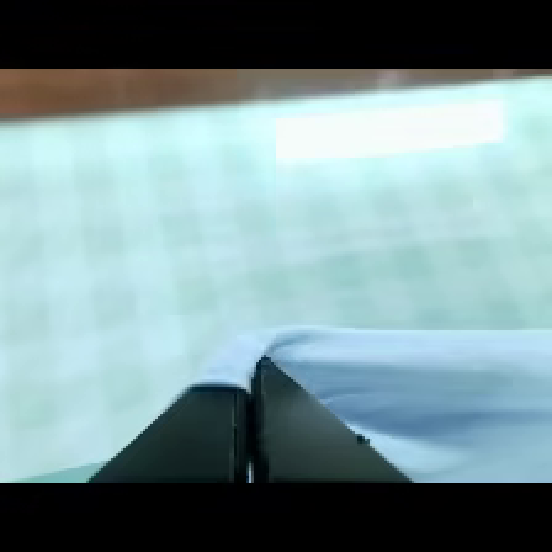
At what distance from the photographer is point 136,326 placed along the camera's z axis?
53.7 centimetres

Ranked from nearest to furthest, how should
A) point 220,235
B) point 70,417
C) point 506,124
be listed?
point 70,417 → point 220,235 → point 506,124

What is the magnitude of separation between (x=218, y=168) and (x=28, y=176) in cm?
18.8

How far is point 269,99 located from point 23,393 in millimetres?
404

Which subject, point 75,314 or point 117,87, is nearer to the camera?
point 75,314

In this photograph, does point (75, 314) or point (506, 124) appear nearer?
point (75, 314)

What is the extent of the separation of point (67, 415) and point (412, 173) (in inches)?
17.18

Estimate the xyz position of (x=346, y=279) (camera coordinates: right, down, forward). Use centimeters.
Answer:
(8.9, -0.6, 59.3)

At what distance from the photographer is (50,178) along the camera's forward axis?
58.1 centimetres

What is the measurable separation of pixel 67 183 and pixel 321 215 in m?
0.257

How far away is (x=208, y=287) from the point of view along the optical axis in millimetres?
564

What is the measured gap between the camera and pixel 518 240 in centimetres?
64.7

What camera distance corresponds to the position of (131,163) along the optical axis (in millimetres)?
604

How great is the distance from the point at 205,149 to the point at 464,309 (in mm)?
315

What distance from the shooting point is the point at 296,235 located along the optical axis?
60.3 cm

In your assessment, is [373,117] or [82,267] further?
[373,117]

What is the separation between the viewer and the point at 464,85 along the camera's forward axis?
72.2 centimetres

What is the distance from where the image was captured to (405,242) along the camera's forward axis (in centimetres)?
62.2

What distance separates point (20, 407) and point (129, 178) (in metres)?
0.245

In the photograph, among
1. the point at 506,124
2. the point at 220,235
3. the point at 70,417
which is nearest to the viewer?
the point at 70,417

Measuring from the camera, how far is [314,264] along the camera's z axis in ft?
1.947

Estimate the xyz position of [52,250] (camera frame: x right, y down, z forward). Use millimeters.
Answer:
(-191, -33, 552)

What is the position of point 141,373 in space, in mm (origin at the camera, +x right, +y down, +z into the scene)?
(-101, 77, 520)
